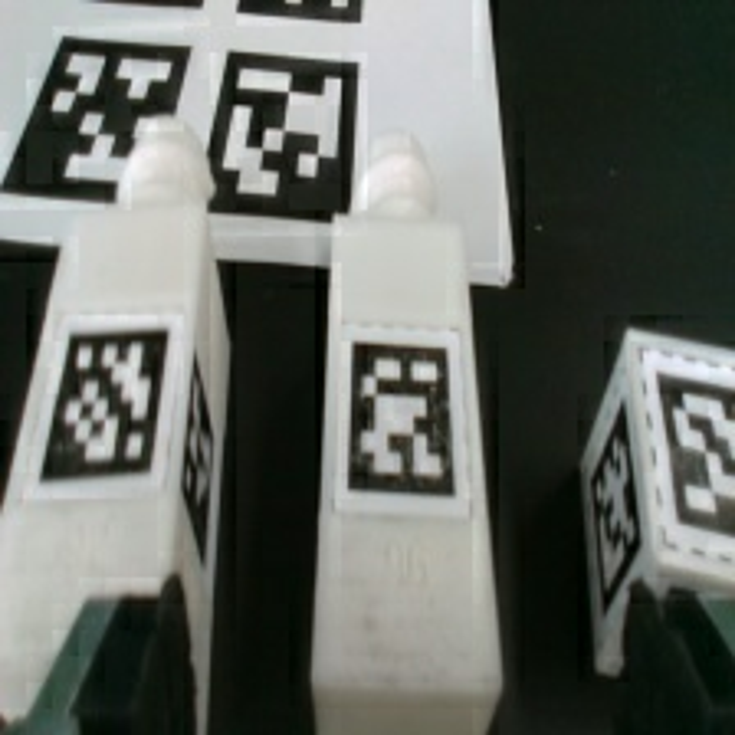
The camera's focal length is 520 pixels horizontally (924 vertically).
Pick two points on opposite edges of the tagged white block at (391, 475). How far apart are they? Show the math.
True span ≈ 3.0 cm
Edge pixels: (323, 475), (483, 475)
Span in pixels = 483 - 323 = 160 px
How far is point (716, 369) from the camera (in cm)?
10.6
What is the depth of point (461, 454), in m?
0.10
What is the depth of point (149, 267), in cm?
10.9
